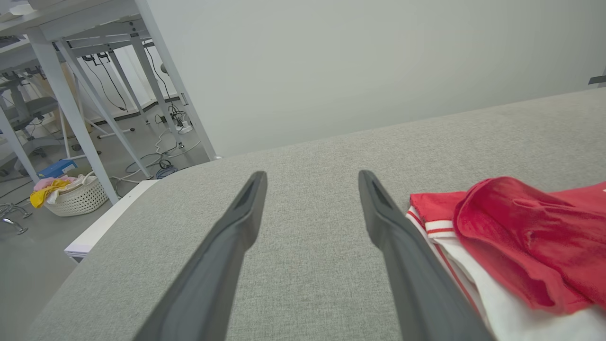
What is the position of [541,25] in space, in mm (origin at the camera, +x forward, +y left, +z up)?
(536, -592, 338)

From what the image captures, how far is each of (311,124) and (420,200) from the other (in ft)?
1.599

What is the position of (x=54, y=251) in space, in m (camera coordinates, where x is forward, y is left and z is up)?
(0.928, 1.070, -0.387)

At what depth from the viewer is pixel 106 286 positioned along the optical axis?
0.255m

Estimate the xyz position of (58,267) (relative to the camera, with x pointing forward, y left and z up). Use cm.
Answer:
(83.7, 95.1, -41.3)

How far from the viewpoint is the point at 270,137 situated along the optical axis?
2.344ft

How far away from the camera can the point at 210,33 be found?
0.559 m

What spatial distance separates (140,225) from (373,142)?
390mm

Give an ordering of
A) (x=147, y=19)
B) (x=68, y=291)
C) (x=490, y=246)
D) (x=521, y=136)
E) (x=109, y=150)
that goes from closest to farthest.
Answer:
1. (x=490, y=246)
2. (x=68, y=291)
3. (x=521, y=136)
4. (x=147, y=19)
5. (x=109, y=150)

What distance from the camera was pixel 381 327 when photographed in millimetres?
168

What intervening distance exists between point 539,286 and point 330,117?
0.583 meters

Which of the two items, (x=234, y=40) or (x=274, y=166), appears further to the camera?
(x=234, y=40)

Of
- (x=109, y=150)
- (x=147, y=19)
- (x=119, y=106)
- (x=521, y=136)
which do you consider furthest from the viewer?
(x=119, y=106)

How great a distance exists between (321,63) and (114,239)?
0.559 metres

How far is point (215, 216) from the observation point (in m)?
0.310

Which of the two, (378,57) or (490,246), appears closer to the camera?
(490,246)

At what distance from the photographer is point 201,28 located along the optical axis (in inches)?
21.75

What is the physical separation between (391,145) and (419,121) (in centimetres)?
12.4

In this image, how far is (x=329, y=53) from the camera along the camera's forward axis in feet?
1.902

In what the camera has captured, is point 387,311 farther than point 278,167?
No

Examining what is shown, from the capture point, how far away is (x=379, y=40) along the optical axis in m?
0.563

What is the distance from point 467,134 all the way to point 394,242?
14.14 inches

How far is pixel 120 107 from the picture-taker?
231.1 cm
